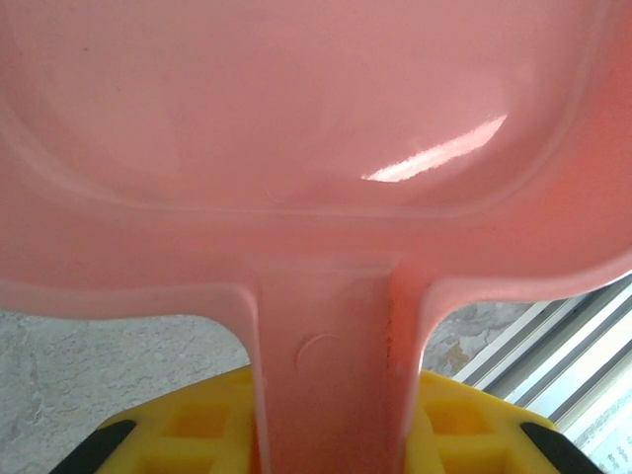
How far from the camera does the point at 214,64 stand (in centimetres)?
7.7

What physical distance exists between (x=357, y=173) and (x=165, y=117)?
0.042 meters

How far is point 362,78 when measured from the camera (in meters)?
0.081

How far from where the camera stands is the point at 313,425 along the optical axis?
0.064 m

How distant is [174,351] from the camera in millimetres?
235

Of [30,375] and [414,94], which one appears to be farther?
[30,375]

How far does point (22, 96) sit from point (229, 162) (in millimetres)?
41

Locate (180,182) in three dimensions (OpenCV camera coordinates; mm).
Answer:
(-30, -12, 83)

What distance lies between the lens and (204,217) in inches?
3.20

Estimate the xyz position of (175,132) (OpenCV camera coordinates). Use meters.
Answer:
(-0.030, -0.022, 0.081)

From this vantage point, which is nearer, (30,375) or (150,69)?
(150,69)

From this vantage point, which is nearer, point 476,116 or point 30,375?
point 476,116

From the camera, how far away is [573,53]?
82 millimetres

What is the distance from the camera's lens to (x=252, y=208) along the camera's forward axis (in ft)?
0.280

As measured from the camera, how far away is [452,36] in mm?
80

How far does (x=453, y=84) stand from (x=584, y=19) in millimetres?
30

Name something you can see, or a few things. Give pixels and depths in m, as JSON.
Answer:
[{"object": "pink dustpan", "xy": [316, 118], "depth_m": 0.083}]
